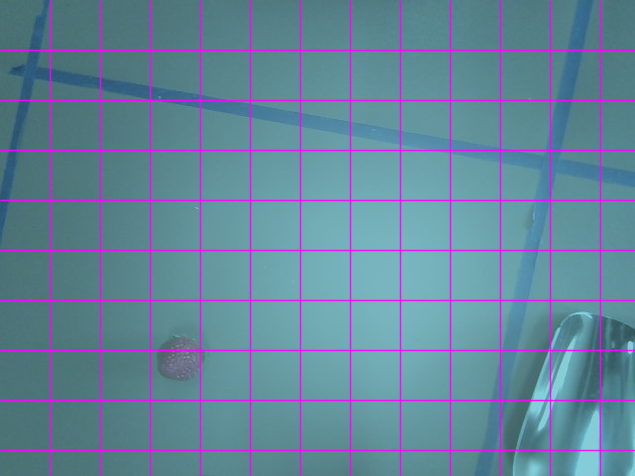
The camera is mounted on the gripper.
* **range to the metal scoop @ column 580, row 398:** 12 in
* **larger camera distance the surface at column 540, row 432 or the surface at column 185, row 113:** the surface at column 185, row 113
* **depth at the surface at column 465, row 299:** 12 in
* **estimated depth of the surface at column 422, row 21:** 13 in
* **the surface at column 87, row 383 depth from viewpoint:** 14 in
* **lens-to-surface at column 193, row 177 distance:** 13 in
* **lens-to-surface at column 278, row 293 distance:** 13 in
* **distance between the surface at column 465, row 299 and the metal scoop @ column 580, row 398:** 4 in
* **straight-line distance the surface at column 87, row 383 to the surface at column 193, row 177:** 7 in
